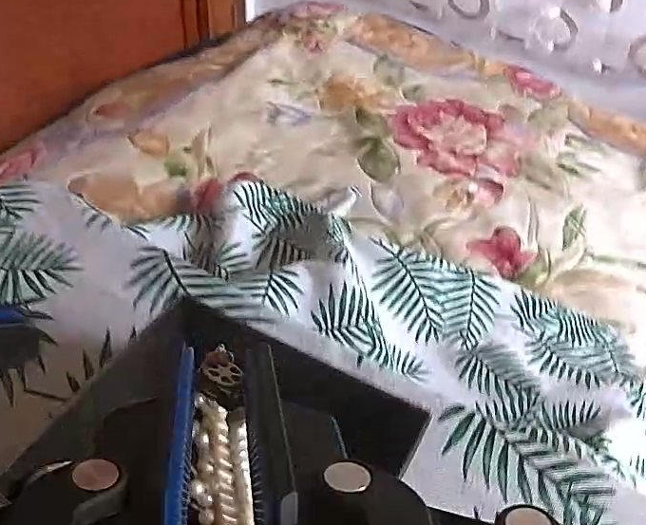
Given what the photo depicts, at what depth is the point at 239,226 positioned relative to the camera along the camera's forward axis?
28.33 inches

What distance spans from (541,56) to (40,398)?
6.333 ft

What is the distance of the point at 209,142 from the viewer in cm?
90.6

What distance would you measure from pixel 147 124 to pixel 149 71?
25.2 cm

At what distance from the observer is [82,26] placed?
38.90 inches

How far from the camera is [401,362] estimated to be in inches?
24.39

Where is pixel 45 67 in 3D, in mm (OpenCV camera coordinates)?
(-508, -361, 954)

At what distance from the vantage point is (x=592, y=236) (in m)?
0.852

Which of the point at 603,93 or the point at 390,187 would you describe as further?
the point at 603,93

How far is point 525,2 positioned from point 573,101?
76.0 cm

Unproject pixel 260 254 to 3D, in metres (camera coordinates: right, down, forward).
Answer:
(-0.077, -0.009, 0.725)

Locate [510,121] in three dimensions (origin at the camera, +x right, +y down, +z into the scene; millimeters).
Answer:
(378, -269, 1095)

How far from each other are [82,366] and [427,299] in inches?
18.56

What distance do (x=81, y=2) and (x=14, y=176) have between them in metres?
0.414

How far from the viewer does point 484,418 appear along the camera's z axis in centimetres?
29.4

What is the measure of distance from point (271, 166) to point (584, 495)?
732 mm

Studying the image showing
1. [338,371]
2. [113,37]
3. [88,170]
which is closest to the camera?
[338,371]

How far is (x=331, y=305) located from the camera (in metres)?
0.608

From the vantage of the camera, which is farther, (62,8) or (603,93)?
(603,93)

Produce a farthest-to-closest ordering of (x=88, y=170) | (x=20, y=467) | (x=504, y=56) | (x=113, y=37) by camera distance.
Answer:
(x=504, y=56) → (x=113, y=37) → (x=88, y=170) → (x=20, y=467)

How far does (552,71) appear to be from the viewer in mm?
1818

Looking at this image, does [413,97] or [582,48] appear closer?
[413,97]

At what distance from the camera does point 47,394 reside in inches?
11.20
